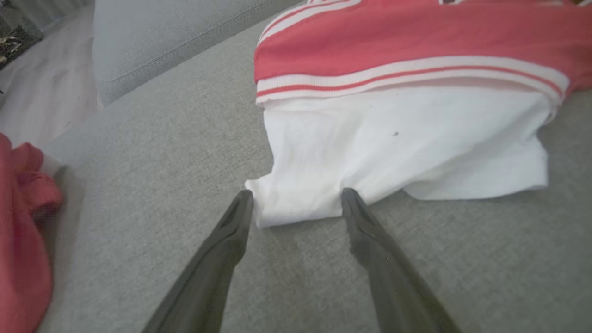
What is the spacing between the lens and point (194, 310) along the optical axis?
2.26 inches

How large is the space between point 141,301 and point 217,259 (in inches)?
2.50

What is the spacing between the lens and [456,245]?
0.09 metres

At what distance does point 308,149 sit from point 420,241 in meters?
0.06

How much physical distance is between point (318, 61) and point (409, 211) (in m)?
0.10

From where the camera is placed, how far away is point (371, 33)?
0.429 ft

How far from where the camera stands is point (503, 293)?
8.1cm

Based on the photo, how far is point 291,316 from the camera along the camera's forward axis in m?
0.09

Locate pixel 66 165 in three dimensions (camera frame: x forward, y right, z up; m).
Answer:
(0.170, -0.180, 0.009)

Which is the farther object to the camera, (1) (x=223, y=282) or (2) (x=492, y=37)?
(2) (x=492, y=37)

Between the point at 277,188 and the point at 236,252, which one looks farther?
the point at 277,188

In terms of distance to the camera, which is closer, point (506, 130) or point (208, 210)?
point (506, 130)

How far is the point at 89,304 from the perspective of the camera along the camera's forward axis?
106 millimetres

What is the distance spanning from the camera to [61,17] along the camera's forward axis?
6.635 feet

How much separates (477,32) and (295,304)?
158 millimetres

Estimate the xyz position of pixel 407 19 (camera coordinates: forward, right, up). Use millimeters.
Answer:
(123, 62, 88)

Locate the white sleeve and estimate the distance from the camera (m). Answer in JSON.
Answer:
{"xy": [393, 143], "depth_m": 0.102}

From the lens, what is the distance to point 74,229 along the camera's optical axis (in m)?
0.13
